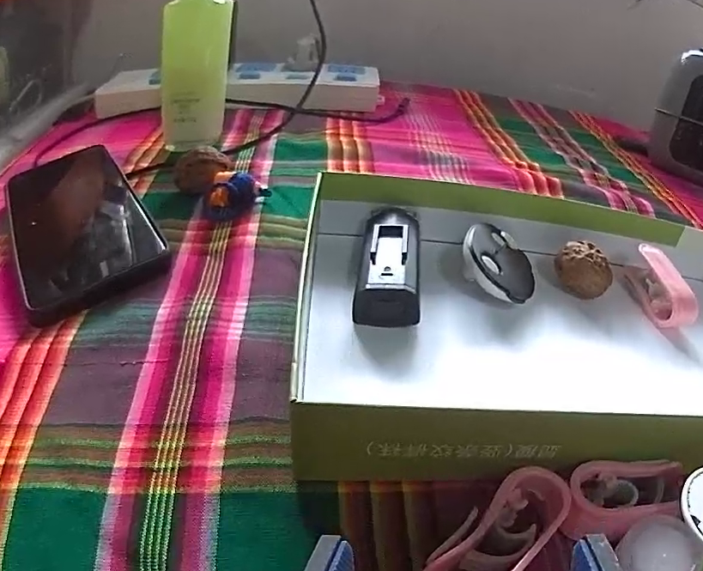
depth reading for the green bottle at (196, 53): 32 cm
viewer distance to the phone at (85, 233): 25 cm
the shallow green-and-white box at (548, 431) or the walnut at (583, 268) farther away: the walnut
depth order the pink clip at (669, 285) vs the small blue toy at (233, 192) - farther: the small blue toy
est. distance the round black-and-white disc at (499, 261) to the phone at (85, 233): 20 cm
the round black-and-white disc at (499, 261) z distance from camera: 23 cm
